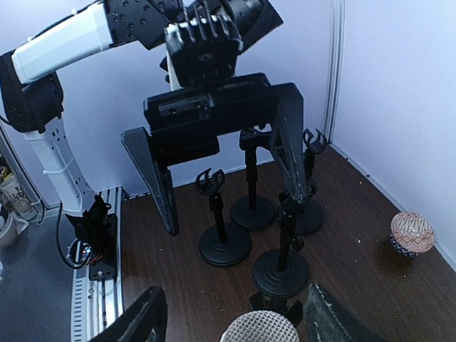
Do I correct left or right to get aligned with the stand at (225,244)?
left
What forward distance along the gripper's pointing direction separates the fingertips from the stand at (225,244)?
about 33.0 centimetres
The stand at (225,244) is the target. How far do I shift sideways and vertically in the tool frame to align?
1.6 centimetres to the left; 25.8 centimetres down
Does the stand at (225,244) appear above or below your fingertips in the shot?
above
